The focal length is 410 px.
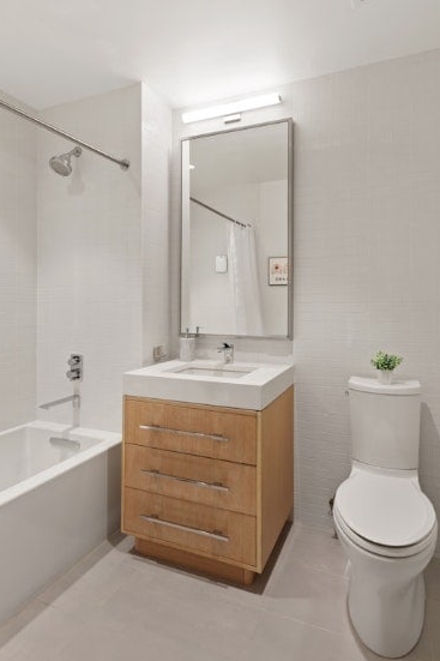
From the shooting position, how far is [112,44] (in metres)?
1.85

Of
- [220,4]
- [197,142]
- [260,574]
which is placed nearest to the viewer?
[220,4]

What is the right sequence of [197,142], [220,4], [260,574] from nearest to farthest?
[220,4], [260,574], [197,142]

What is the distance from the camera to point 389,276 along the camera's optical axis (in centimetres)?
200

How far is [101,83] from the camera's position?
2.22 meters

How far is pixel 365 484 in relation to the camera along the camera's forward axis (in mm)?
1794

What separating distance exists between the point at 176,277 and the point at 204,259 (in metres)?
0.23

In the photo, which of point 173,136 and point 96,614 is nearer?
point 96,614

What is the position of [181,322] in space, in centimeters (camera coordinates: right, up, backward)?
(-23, 6, -250)

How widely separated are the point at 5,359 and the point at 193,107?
6.29ft

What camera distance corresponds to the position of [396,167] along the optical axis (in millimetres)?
1936

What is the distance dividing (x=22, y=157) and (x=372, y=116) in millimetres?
2085

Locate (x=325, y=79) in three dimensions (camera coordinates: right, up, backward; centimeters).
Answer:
(58, 137, -206)

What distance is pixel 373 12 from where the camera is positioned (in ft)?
5.15

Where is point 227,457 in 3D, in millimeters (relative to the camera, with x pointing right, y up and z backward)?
(34, -527, -1799)

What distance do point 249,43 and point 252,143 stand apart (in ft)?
1.70

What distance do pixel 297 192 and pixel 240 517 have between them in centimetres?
163

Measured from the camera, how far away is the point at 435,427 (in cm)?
198

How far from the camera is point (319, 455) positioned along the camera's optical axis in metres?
2.24

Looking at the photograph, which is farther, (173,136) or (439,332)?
(173,136)

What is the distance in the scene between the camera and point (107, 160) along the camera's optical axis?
2.32m

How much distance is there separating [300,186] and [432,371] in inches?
46.0

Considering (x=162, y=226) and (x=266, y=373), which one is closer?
(x=266, y=373)
